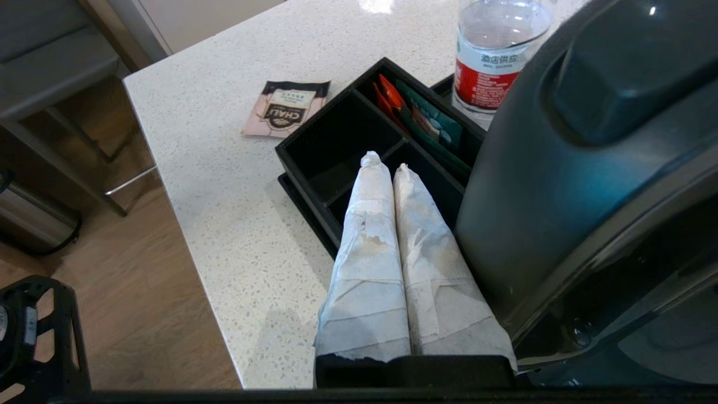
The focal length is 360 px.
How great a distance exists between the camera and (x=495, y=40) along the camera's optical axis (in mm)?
248

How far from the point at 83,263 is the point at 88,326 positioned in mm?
270

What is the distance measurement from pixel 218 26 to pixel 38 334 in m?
1.339

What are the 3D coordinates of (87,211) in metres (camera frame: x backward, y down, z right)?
(-1.486, 0.037, -1.141)

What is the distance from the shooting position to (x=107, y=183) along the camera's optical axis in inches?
59.82

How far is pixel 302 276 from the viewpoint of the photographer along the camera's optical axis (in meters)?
0.297

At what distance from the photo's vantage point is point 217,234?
0.339 metres

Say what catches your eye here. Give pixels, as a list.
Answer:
- kettle [561, 169]

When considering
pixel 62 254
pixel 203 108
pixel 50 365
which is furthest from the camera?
pixel 62 254

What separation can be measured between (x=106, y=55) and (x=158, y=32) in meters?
0.252

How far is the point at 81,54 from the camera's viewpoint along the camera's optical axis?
1.205m

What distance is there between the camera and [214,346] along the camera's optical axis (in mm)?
1082

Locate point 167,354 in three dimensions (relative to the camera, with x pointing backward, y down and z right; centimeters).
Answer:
(-109.1, 46.6, -59.2)

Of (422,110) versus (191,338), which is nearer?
(422,110)

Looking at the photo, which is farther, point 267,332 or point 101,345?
point 101,345

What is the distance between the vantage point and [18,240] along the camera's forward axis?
4.468 feet

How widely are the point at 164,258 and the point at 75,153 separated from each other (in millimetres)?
867

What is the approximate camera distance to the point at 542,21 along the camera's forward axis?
251 mm
